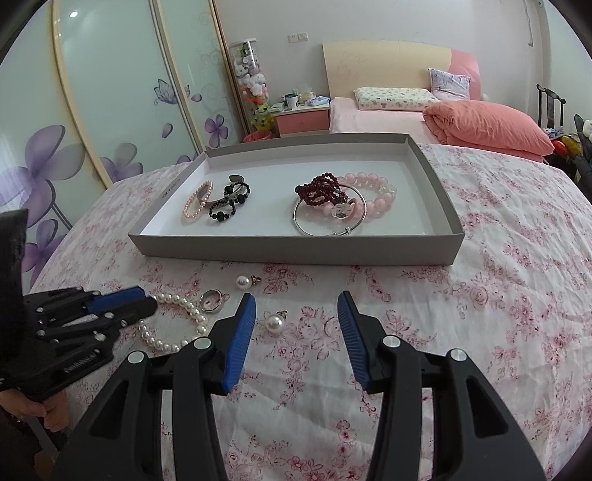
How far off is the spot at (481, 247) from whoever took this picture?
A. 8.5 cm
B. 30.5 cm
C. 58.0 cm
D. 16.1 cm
D.
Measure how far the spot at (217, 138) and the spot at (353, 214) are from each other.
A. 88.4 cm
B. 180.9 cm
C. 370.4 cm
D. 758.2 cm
B.
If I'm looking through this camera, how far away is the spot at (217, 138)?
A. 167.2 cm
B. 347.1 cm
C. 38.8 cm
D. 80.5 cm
A.
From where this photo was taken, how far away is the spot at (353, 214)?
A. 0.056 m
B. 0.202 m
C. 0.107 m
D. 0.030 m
B.
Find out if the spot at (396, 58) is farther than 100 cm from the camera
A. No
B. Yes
B.
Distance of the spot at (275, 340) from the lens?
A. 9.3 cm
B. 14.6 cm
B.
